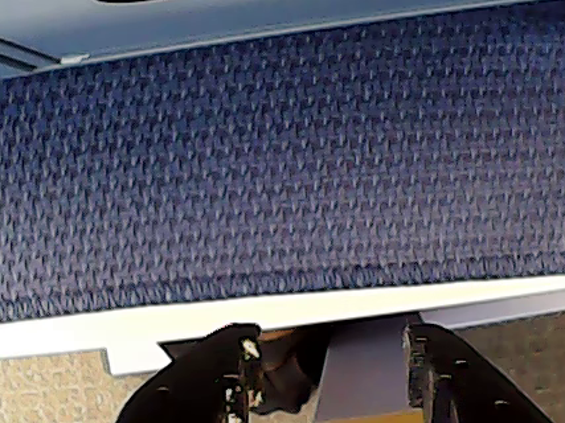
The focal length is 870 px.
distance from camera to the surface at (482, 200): 10.6 inches.
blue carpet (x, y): (298, 171)
